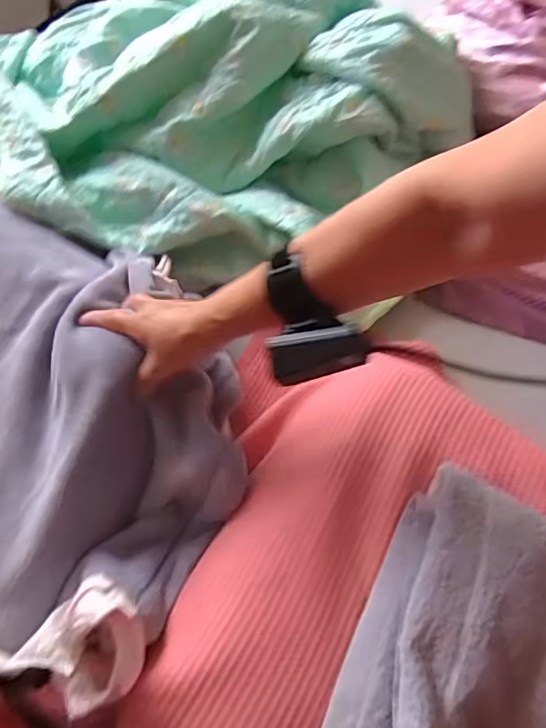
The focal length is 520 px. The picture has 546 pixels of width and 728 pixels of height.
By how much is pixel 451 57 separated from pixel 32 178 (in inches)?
21.62

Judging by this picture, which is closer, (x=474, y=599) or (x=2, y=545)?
(x=474, y=599)

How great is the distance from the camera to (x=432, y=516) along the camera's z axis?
0.416 m

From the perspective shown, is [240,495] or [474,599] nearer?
[474,599]

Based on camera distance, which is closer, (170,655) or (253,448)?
(170,655)

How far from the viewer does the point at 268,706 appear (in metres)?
0.404

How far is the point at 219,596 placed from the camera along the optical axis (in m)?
0.435

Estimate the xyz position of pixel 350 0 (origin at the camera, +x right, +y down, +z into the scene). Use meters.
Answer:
(0.108, -0.495, 0.605)

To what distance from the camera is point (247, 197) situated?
1.925 ft

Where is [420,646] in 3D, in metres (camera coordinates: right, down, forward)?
(0.092, 0.162, 0.385)

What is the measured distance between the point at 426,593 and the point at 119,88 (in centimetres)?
60.0

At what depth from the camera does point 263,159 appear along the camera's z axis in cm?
58.9

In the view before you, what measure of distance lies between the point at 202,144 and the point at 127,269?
0.203m

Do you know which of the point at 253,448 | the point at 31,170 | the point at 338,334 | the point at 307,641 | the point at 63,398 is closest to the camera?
the point at 338,334

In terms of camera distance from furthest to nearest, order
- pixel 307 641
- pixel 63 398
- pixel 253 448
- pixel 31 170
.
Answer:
pixel 31 170
pixel 253 448
pixel 63 398
pixel 307 641

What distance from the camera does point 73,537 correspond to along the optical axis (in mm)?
448

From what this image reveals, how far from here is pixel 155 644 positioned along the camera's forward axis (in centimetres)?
43.3

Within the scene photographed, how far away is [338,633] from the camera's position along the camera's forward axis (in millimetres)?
422

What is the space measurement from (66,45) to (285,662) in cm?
85.8

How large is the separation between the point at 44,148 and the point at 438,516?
23.07 inches

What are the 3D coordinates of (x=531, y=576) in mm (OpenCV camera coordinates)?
(165, 124, 385)

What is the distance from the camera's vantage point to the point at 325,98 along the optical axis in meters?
0.558

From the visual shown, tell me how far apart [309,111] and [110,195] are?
0.260m
